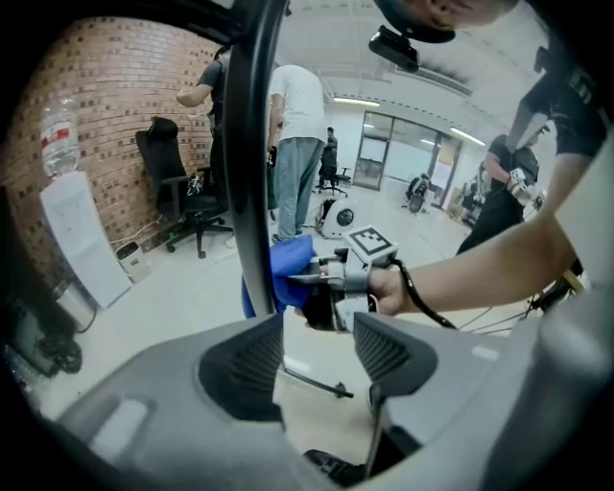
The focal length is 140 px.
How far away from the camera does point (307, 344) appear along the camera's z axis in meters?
0.58

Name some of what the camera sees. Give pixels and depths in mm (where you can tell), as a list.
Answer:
- dark upright bar (251, 144)
- cloth (293, 269): 178 mm

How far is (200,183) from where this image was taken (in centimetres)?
98.2

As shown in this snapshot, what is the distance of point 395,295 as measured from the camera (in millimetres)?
168

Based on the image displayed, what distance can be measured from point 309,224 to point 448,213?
16.538ft

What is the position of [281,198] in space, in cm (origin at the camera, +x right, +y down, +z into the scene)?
(-23.8, -35.3, 103.6)

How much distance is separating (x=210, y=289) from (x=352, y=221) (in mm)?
1245

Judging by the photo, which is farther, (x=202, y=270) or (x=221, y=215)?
(x=221, y=215)

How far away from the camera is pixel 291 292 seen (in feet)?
0.59

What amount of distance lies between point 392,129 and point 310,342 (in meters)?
5.50

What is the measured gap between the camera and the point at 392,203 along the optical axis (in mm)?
3280

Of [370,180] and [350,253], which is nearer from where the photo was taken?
[350,253]

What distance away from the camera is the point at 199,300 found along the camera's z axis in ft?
2.13

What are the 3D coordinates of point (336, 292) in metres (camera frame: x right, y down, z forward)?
(0.029, 0.062, 0.182)

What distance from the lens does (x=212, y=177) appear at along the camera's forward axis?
108.3 centimetres

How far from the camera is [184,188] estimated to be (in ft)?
2.68

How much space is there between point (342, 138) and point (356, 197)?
2.39 m

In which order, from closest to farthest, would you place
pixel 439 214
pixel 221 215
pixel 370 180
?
pixel 221 215, pixel 439 214, pixel 370 180
